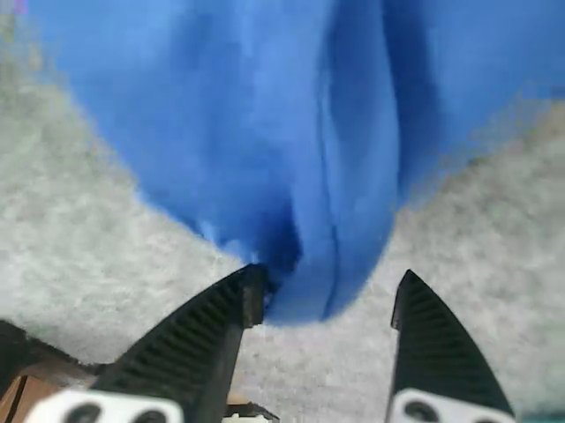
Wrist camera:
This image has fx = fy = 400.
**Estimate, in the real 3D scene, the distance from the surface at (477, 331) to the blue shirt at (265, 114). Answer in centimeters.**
Estimated: 13.1 cm.

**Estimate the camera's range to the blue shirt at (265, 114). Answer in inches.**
Somewhere near 4.7 in.

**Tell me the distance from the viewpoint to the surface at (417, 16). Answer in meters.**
Around 0.102 m.

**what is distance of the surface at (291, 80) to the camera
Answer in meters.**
Depth: 0.113 m.

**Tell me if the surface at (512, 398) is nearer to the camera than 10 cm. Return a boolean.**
false

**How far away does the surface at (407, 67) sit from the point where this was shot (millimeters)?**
It's 110 mm away.

